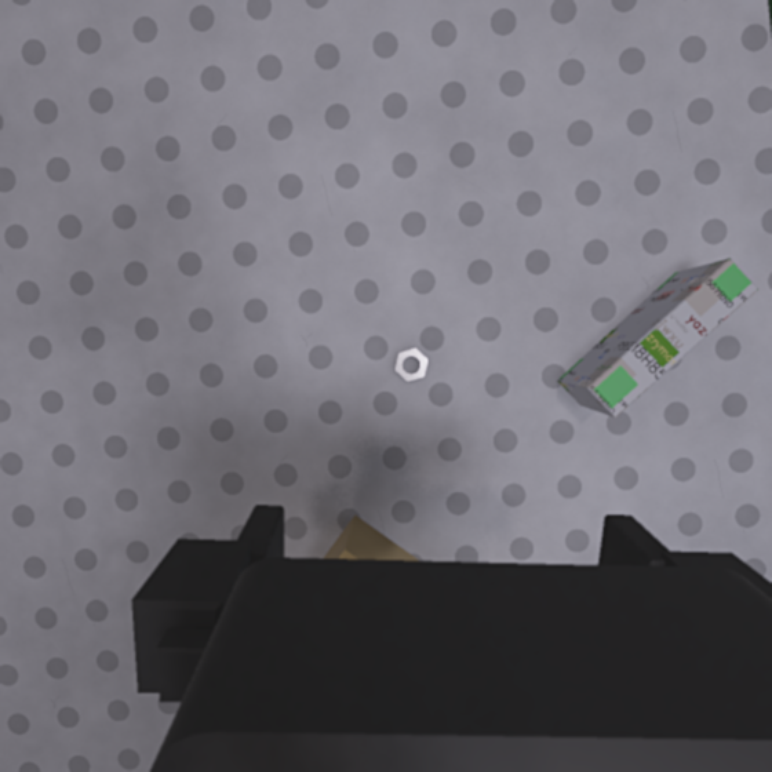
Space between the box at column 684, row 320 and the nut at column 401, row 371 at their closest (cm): 8.8 cm
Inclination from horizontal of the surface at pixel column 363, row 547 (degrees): 90°
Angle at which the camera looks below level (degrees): 85°
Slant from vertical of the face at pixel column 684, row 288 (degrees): 0°
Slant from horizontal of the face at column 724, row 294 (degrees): 0°
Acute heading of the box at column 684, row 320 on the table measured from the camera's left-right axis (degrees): 44°
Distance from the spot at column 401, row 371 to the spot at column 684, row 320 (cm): 16.5 cm
